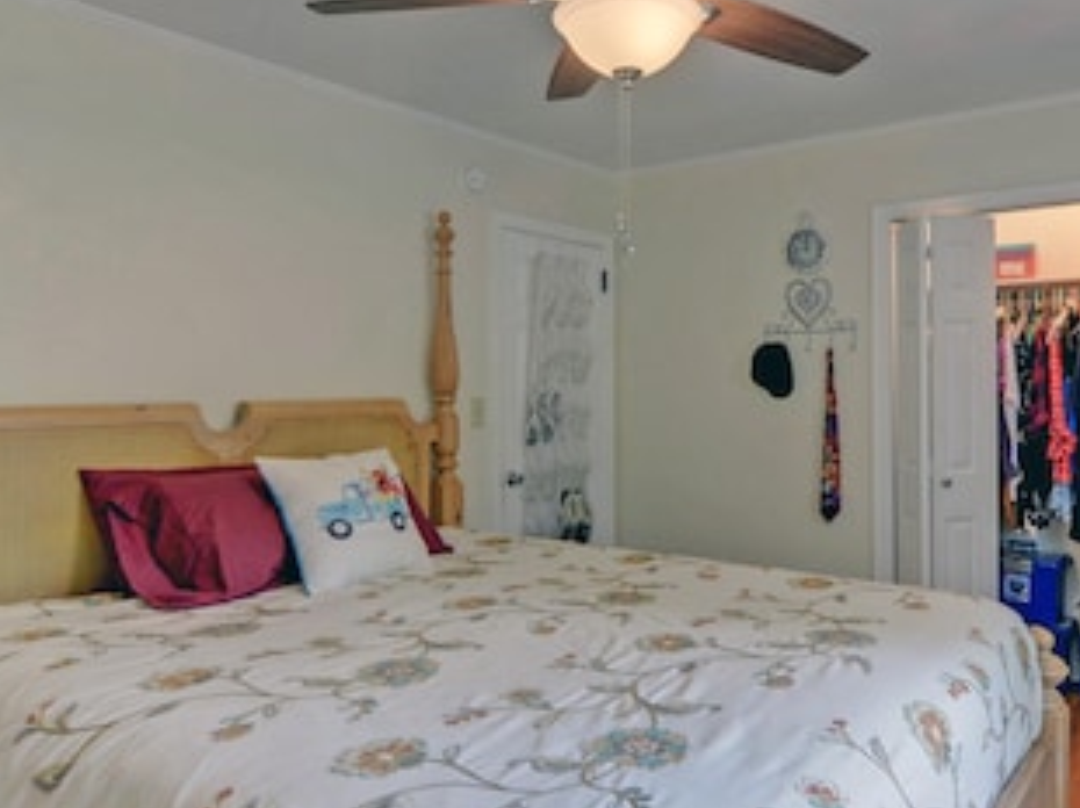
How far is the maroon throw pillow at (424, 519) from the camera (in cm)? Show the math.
Opposite edges: (402, 480), (450, 553)
Actual size ≈ 27.8 cm
Size in pixels = √((450 − 402)² + (553 − 480)²) = 87 px
Focal length ≈ 900 px
Depth = focal length × actual size ÷ size in pixels = 900 × 27.8 ÷ 87 = 287.6 cm
